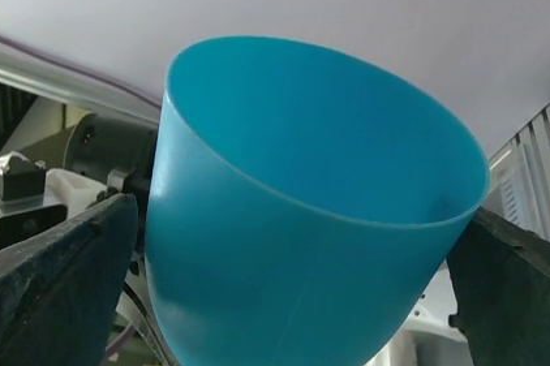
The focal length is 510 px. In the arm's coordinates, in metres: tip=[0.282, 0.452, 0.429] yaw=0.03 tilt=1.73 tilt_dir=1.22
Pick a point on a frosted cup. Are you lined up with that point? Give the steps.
Frosted cup: at (317, 188)
Going straight down, the gripper lands at: (394, 227)
Error right in the image ≈ -0.007 m
Error up in the image ≈ 0.018 m
Image right, in the arm's axes = (cos(yaw), sin(yaw)) = (cos(0.03), sin(0.03)) = (1.000, 0.030)
Image up, in the arm's axes = (-sin(yaw), cos(yaw)) = (-0.030, 1.000)
Move = error right × image right + error up × image up = -0.007 × (1.000, 0.030) + 0.018 × (-0.030, 1.000) = (-0.008, 0.018) m
Goal = tip + move = (0.282, 0.452) + (-0.008, 0.018) = (0.274, 0.470) m
Distance to move = √((-0.008)² + 0.018²) = 0.01970 m
Lined up (within 0.02 m)? 0.01970 < 0.02, so yes
